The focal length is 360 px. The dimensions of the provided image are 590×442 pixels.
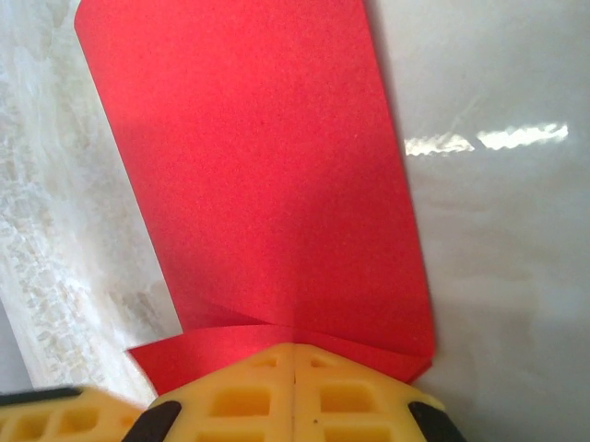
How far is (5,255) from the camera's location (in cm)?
36.0

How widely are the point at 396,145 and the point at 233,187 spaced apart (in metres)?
0.045

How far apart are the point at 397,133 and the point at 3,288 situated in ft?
1.764

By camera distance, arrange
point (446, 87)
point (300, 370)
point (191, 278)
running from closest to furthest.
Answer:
point (446, 87) → point (300, 370) → point (191, 278)

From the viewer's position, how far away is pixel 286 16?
0.067 meters

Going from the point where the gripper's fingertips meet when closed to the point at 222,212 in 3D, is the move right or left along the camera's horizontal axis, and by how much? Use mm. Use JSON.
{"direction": "left", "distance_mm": 20}

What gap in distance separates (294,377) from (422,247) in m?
0.036

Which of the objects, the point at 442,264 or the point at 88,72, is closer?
the point at 442,264

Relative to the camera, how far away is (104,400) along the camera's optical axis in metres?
0.110

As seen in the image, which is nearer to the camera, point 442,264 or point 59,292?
point 442,264

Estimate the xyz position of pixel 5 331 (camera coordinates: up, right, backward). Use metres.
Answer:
(-0.150, -0.410, -0.508)

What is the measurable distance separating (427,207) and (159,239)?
0.315 feet

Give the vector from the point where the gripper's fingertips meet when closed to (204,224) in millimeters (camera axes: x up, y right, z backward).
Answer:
(36, -27, -12)

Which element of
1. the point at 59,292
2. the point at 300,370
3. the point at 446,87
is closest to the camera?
the point at 446,87

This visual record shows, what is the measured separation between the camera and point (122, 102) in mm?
117

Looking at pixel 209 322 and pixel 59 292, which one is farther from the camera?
pixel 59 292

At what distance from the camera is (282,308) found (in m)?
0.093

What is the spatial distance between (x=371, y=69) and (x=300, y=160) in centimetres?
2.3

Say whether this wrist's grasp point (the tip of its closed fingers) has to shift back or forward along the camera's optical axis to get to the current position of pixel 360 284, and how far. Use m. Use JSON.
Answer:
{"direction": "back", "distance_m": 0.020}

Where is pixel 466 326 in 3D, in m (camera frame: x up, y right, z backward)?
(-0.017, 0.029, -0.062)

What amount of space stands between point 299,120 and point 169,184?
0.056 metres

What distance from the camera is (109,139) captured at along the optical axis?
132 millimetres

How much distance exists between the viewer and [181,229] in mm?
115

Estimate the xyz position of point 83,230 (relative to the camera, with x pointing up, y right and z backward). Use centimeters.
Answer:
(-0.3, -10.5, -17.9)

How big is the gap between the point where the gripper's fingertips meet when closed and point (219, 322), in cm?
3.3

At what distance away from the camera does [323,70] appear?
0.066 metres

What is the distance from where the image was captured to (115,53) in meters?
0.111
